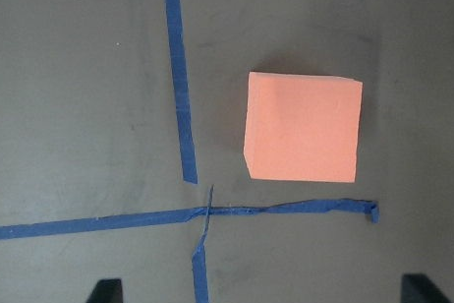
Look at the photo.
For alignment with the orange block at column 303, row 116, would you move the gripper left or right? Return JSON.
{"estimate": "right"}
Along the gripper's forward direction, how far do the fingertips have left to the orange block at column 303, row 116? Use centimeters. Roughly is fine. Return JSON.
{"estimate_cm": 11}
